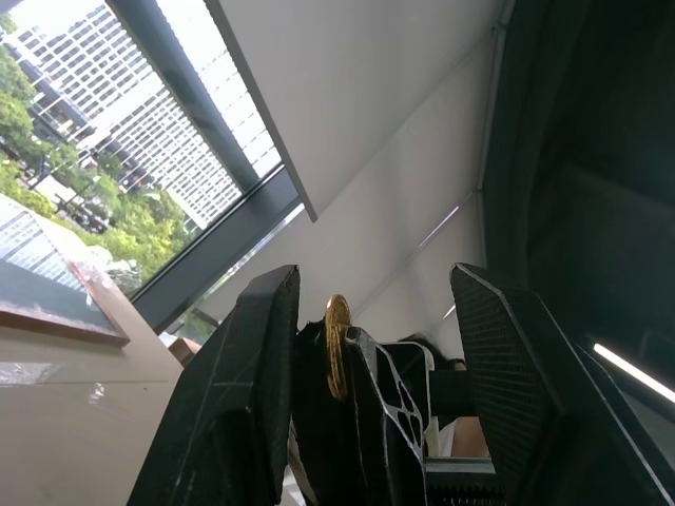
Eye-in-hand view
Looking at this photo, is the spot at pixel 186,158 or the spot at pixel 343,433 farther from where the picture was taken?
Answer: the spot at pixel 186,158
What's the as-the-crow-flies distance from the gold coin seen at 338,344 to the spot at pixel 27,226?
Answer: 70.0 centimetres
Looking at this photo, what's the depth of the gold coin seen at 338,344?
Answer: 9.5 centimetres
Work out how far the spot at pixel 343,433 is from the spot at pixel 186,158.
Answer: 182.9 centimetres
closer one? the spot at pixel 331,456 / the spot at pixel 27,226
Answer: the spot at pixel 331,456
How far apart, point to point, are the spot at pixel 153,154 and the spot at pixel 331,456?
Answer: 178.4 centimetres
Pick the farther one: the spot at pixel 73,378 or the spot at pixel 177,142.
Answer: the spot at pixel 177,142
